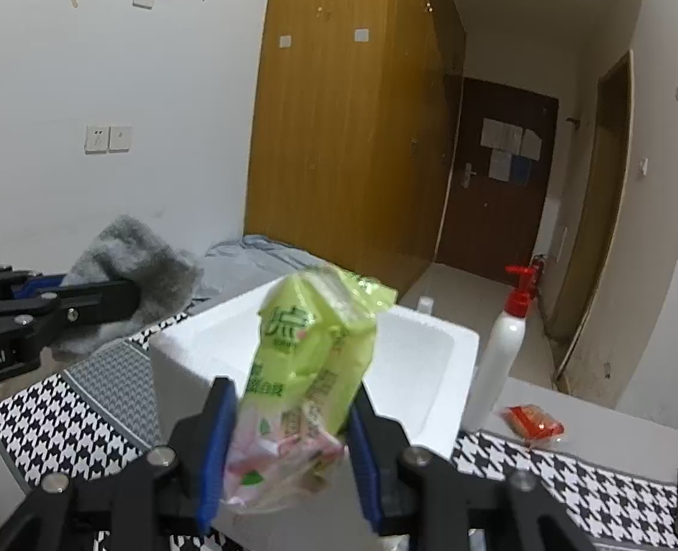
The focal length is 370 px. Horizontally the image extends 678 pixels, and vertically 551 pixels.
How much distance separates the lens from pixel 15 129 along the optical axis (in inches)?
24.71

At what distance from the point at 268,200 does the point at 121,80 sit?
0.881 meters

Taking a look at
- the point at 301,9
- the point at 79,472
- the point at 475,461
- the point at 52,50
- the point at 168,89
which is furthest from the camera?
the point at 301,9

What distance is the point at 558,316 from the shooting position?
2.506 m

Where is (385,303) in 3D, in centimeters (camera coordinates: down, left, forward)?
(0.9, -1.6, 12.0)

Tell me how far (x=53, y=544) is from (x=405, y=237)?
2393mm

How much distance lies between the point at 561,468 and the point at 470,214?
11.898 ft

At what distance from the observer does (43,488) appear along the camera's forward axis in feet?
0.162

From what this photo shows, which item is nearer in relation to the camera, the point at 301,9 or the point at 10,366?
the point at 10,366

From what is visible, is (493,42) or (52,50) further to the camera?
(493,42)

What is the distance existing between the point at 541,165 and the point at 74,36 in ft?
12.563

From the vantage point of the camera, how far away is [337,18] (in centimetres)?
126.9

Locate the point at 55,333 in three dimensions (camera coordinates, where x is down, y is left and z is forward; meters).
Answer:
(0.021, 0.107, 0.106)

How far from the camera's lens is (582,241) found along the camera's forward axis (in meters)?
2.300

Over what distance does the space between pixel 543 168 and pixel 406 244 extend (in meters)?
2.055

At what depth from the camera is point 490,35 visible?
9.884ft

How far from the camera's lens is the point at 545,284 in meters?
3.105

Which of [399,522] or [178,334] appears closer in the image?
[399,522]

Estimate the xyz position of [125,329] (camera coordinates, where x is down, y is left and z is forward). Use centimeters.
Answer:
(2.7, 10.7, 15.9)

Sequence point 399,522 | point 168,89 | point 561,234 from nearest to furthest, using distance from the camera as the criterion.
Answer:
point 399,522, point 168,89, point 561,234

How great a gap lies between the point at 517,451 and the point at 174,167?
4.426 ft

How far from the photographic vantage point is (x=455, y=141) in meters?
3.522

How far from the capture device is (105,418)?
30.6 cm
